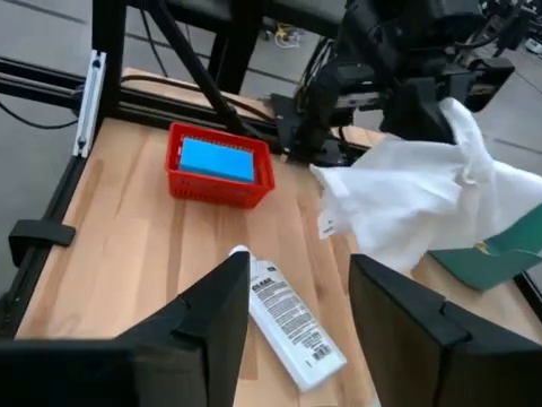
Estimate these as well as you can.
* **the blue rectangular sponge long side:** 10.3 cm
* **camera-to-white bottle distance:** 37.9 cm
